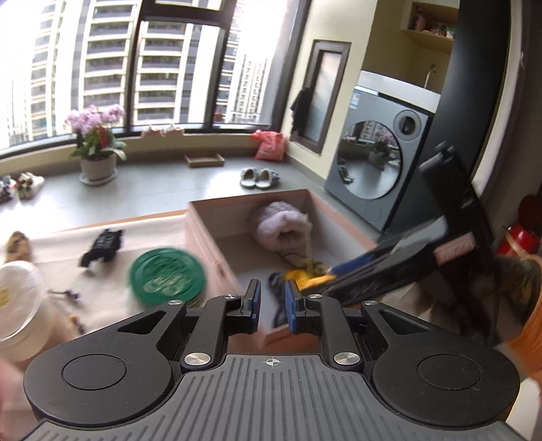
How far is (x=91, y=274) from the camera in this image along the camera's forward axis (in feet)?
0.81

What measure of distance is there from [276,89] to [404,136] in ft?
4.51

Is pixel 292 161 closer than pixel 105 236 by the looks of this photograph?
No

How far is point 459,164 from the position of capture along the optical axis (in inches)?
5.43

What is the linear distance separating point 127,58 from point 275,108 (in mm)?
1415

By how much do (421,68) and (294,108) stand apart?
1.18 m

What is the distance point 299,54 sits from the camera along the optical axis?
191.9cm

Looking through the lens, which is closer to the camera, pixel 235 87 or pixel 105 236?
pixel 105 236

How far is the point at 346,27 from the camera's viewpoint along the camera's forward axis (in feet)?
4.71

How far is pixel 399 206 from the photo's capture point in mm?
1400

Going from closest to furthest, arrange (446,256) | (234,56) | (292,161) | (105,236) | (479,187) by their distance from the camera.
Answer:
(446,256)
(105,236)
(479,187)
(234,56)
(292,161)

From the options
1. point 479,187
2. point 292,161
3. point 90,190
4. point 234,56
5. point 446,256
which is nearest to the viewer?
point 446,256

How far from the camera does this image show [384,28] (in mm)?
1289

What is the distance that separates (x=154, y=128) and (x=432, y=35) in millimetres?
2237

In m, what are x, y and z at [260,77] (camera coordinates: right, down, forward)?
(-0.108, -1.332, 2.025)

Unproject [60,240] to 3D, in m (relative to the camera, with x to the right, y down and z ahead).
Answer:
(-0.302, 0.022, 0.268)

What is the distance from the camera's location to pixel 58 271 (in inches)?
9.13

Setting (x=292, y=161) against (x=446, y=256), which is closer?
(x=446, y=256)

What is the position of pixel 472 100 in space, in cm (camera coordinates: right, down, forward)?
(101.8, -62.9, 86.7)

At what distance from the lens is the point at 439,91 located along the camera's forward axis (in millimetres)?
1443

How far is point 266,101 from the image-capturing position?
2206mm

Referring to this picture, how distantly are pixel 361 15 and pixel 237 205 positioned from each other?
189.9 cm

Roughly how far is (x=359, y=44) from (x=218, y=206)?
1.78 meters
